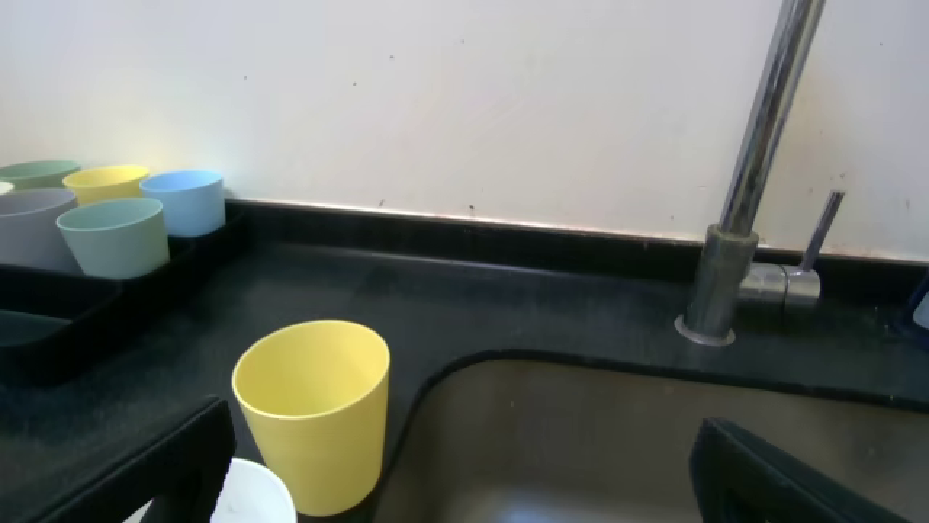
Do you need to move left to be aligned with the tap?
No.
How far must I push the gripper forward so the fingertips line up with the black tray at pixel (79,333), in mm?
204
Pick whichever of the yellow cup at pixel (311,372) and the green cup at pixel (113,230) is closer to the fingertips.
yellow cup
